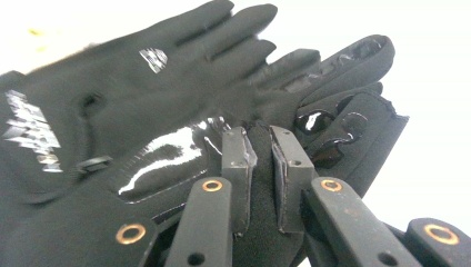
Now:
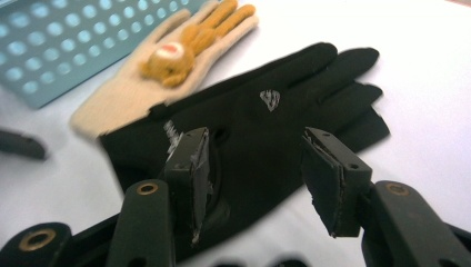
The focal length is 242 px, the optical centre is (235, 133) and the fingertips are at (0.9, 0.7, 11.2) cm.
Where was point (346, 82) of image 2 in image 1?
[240, 38]
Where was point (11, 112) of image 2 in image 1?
out of view
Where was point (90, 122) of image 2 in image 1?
out of view
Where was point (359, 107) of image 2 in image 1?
[251, 61]
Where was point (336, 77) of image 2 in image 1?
[230, 33]
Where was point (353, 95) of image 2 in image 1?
[247, 50]
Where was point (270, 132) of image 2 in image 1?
[151, 94]
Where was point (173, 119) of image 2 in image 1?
[31, 88]
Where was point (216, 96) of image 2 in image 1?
[89, 60]
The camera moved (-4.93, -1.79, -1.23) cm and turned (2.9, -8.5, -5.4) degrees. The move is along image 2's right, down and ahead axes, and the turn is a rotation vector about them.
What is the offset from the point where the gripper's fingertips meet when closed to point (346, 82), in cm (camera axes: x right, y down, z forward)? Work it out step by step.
In image 1: (240, 38)
Lens distortion: small
Without the rotation = (240, 38) rotated by (-2.9, 8.5, 5.4) degrees = (284, 53)
Disparity in x = 284 - 346 = -62 px
Pixels from centre = 284 - 235 = 49 px
Depth = (focal length * move right - pixels from centre * move ahead) / disparity = (242 * (-4.93) - 49 * (-1.23)) / (-62) = (-1193.06 - (-60.27)) / (-62) = -1132.79 / (-62) = 18.3 cm
Right of the camera = (x - centre x) * depth / focal length = (346 - 235) * 18.3 / 242 = 8.4 cm
Down from the camera = (y - centre y) * depth / focal length = (82 - 133) * 18.3 / 242 = -3.9 cm
Offset = (right, down, depth) - fingertips = (8.4, -3.9, 18.3) - (0.9, 0.7, 11.2) = (7.5, -4.6, 7.1) cm
Is that point where the fingertips would close? no
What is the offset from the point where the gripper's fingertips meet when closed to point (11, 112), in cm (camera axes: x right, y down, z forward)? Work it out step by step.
In image 1: out of view, so can't triangulate
Depth by eye ~ 21.8 cm
Right of the camera ~ -20.3 cm
Down from the camera ~ -1.8 cm
Offset = (right, down, depth) - fingertips = (-20.3, -1.8, 21.8) - (0.9, 0.7, 11.2) = (-21.2, -2.5, 10.6) cm
Is that point where the fingertips would close? no
